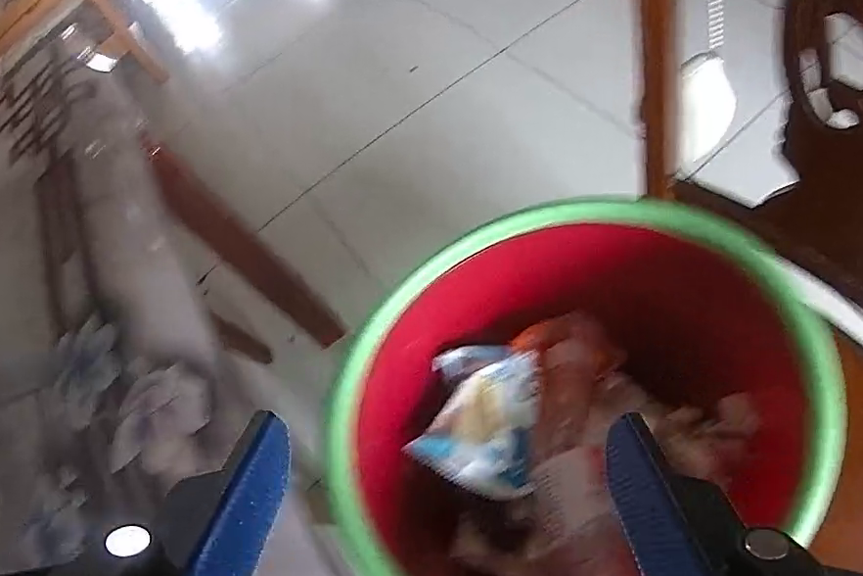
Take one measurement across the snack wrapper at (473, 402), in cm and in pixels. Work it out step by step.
True size ≈ 8.8 cm
Endpoints: (467, 493), (478, 345)
Apparent size = √((478 - 467)² + (493 - 345)²) = 148 px
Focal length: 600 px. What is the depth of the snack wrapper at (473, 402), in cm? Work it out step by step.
Depth = focal length × true size / apparent size = 600 × 8.8 / 148 = 35.7 cm
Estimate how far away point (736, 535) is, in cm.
7.2
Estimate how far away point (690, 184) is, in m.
0.517
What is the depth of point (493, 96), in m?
1.331
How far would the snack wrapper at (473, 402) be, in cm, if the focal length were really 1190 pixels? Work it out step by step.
Depth = focal length × true size / apparent size = 1190 × 8.8 / 148 = 70.8 cm
